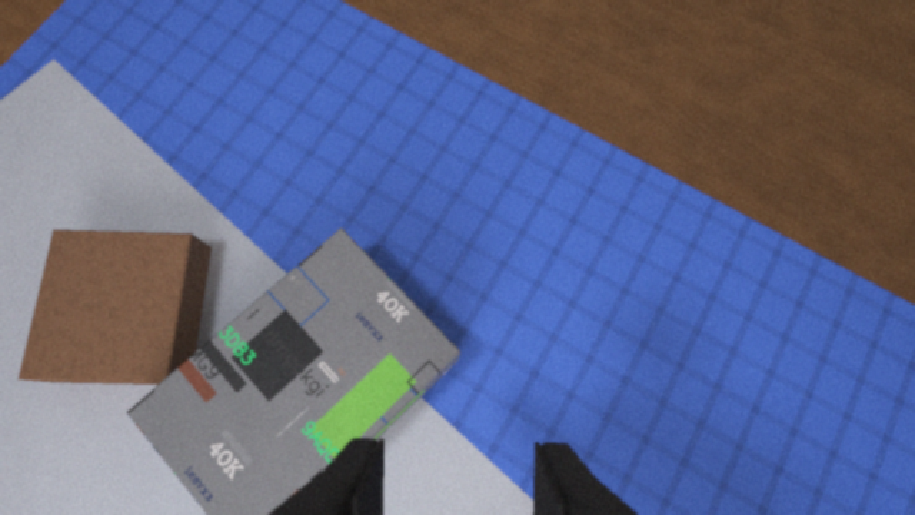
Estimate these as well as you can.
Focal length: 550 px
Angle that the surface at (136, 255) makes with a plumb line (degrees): 90 degrees
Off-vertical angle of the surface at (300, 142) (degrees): 90 degrees
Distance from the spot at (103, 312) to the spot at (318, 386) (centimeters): 12.2 centimetres
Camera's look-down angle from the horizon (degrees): 74 degrees
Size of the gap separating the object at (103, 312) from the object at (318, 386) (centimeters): 0.4 centimetres
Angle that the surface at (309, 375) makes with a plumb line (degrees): 90 degrees
